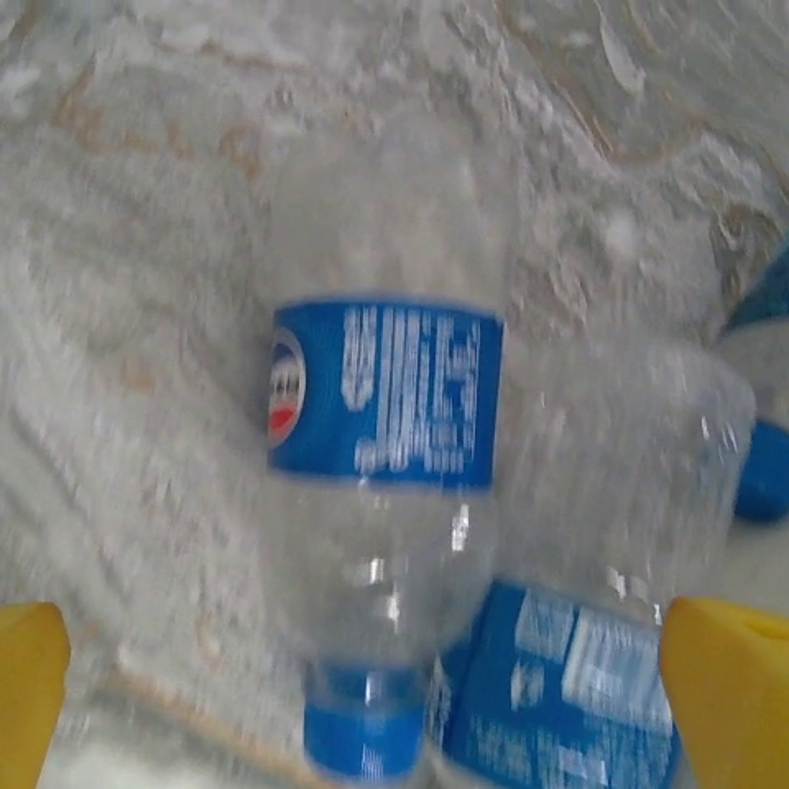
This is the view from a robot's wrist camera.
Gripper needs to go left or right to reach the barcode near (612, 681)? right
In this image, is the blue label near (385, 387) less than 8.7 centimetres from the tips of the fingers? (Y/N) Y
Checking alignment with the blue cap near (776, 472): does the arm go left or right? right
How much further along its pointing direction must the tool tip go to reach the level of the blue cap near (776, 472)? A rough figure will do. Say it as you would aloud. eleven centimetres
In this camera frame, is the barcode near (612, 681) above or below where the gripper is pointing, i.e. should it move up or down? down
